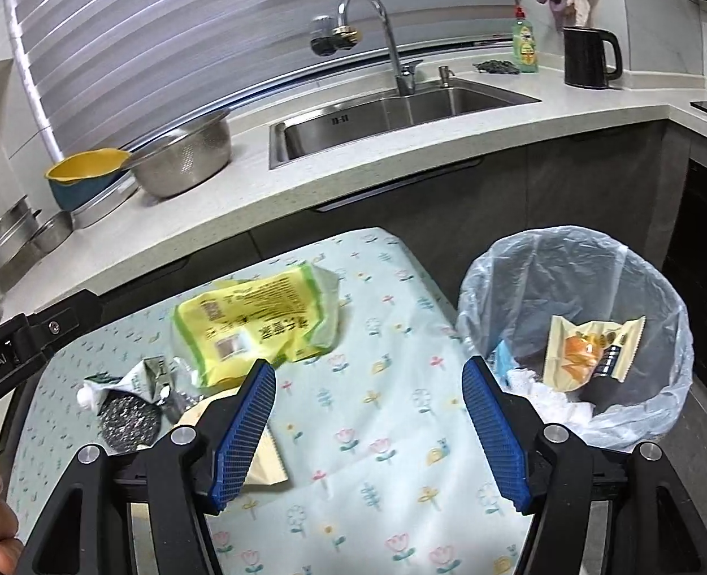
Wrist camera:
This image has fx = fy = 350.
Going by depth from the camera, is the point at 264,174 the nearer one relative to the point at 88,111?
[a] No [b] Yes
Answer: [b] Yes
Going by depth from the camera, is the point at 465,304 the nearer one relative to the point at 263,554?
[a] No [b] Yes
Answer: [a] No
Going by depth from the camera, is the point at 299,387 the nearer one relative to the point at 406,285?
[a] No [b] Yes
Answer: [b] Yes
